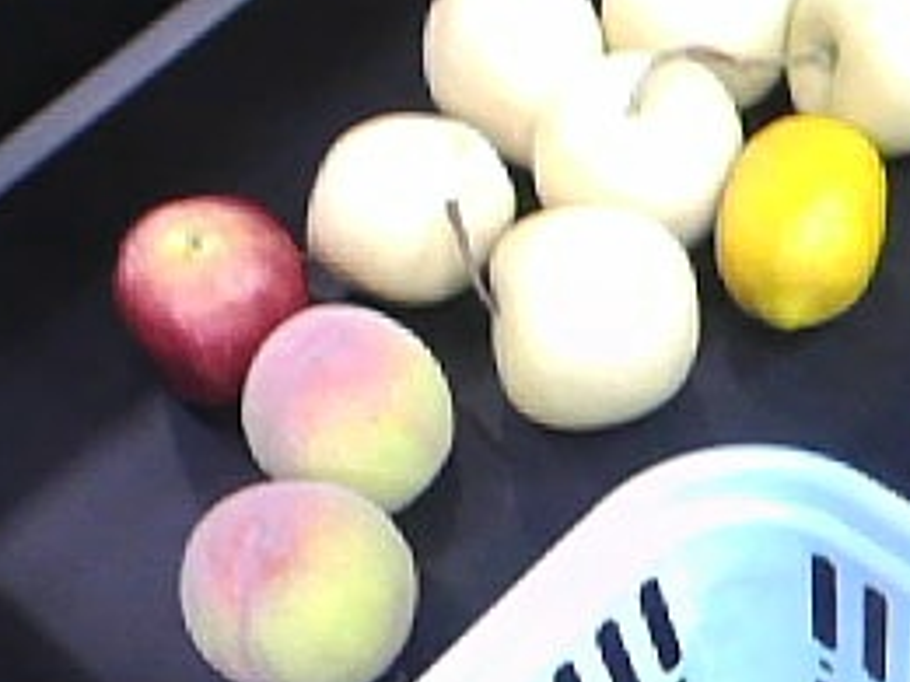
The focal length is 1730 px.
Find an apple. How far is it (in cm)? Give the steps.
Pixel: (211, 274)
Opposite edges: (150, 358), (258, 208)
Apparent size = √((258 - 150)² + (358 - 208)²) = 185 px
Actual size ≈ 7.1 cm
Depth = focal length × actual size / apparent size = 1730 × 7.1 / 185 = 66.4 cm
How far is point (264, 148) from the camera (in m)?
0.769
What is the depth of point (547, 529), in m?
0.630
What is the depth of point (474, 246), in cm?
65.0
